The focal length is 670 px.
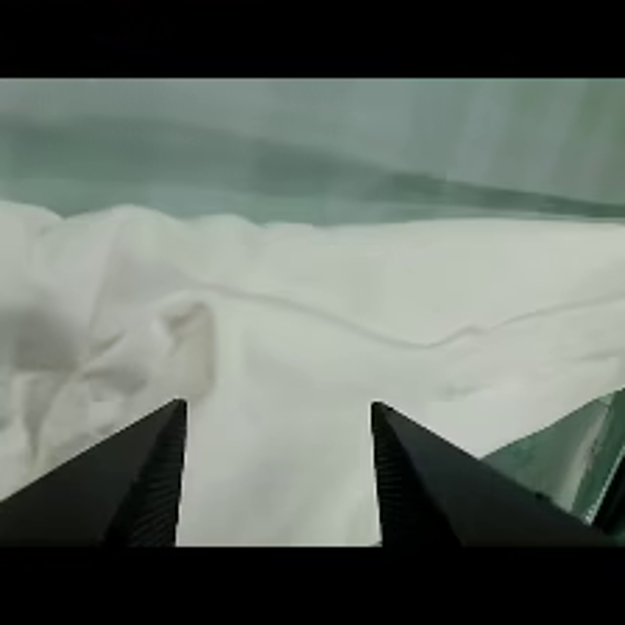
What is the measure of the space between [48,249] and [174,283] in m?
0.043

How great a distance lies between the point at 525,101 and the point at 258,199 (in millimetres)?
175

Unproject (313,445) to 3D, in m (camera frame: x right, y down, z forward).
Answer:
(0.010, 0.055, 0.303)

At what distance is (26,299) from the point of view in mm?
176

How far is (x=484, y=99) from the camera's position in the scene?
298 mm

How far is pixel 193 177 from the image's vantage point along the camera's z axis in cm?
20.0

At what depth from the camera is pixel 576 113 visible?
0.370 metres

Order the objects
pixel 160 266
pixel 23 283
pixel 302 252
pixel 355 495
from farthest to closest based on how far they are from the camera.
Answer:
pixel 355 495 → pixel 302 252 → pixel 160 266 → pixel 23 283

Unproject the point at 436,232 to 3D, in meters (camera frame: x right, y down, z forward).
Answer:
(0.068, -0.043, 0.315)

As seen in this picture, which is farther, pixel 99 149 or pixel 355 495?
pixel 355 495

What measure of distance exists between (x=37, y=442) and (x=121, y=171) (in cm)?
8.1

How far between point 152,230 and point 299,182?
2.42 inches

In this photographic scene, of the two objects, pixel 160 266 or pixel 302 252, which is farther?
pixel 302 252

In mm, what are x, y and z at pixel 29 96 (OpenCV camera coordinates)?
(-61, -53, 157)

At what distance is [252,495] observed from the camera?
0.930 ft

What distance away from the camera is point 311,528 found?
1.084 ft

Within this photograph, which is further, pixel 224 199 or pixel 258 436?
pixel 258 436

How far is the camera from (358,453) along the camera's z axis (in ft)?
1.093

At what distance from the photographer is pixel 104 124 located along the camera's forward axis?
17.3 cm

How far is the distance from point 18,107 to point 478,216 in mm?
239

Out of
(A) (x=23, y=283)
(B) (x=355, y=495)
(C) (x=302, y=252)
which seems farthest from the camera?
(B) (x=355, y=495)

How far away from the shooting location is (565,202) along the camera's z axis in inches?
15.97

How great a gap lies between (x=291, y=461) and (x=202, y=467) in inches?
2.18
